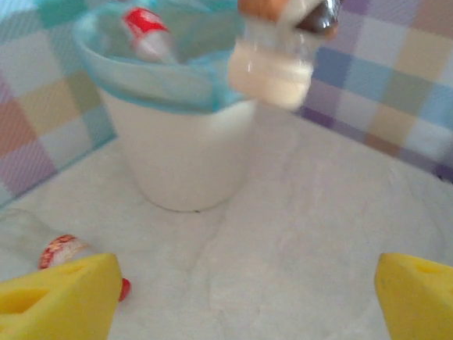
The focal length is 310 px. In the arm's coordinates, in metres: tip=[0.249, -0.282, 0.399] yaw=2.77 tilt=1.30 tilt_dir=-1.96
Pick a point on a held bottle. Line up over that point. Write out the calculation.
Held bottle: pixel (271, 71)
Spot straight below the gripper: below the picture
Offset right in the picture: about 0.009 m
Offset up in the picture: about 0.058 m
Picture right, in the arm's axes = (cos(yaw), sin(yaw)) = (cos(2.77), sin(2.77)) = (-0.932, 0.363)
Picture up, in the arm's axes = (-sin(yaw), cos(yaw)) = (-0.363, -0.932)
Move = offset right * picture right + offset up * picture up = 0.009 * (-0.932, 0.363) + 0.058 * (-0.363, -0.932) = (-0.029, -0.051) m
Target = tip + move = (0.249, -0.282) + (-0.029, -0.051) = (0.220, -0.333) m
Distance to move = sqrt((-0.029)^2 + (-0.051)^2) = 0.059 m
Already lined up (within 0.02 m)? 0.059 >= 0.02, so no
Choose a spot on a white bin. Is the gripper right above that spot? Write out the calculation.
White bin: pixel (183, 150)
Spot straight below the gripper: below the picture
Offset right in the picture: about -0.078 m
Offset up in the picture: about 0.285 m
Picture right, in the arm's axes = (cos(yaw), sin(yaw)) = (cos(2.77), sin(2.77)) = (-0.932, 0.363)
Picture up, in the arm's axes = (-sin(yaw), cos(yaw)) = (-0.363, -0.932)
Move = offset right * picture right + offset up * picture up = -0.078 * (-0.932, 0.363) + 0.285 * (-0.363, -0.932) = (-0.031, -0.294) m
Target = tip + move = (0.249, -0.282) + (-0.031, -0.294) = (0.218, -0.576) m
Distance to move = sqrt((-0.031)^2 + (-0.294)^2) = 0.296 m
Lined up (within 0.02 m)? 0.296 >= 0.02, so no
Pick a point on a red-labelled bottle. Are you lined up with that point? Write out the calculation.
Red-labelled bottle: pixel (146, 29)
Spot straight below the gripper: below the picture
Offset right in the picture: about -0.135 m
Offset up in the picture: about 0.393 m
Picture right, in the arm's axes = (cos(yaw), sin(yaw)) = (cos(2.77), sin(2.77)) = (-0.932, 0.363)
Picture up, in the arm's axes = (-sin(yaw), cos(yaw)) = (-0.363, -0.932)
Move = offset right * picture right + offset up * picture up = -0.135 * (-0.932, 0.363) + 0.393 * (-0.363, -0.932) = (-0.017, -0.415) m
Target = tip + move = (0.249, -0.282) + (-0.017, -0.415) = (0.232, -0.697) m
Distance to move = sqrt((-0.017)^2 + (-0.415)^2) = 0.415 m
Lined up (within 0.02 m)? 0.415 >= 0.02, so no
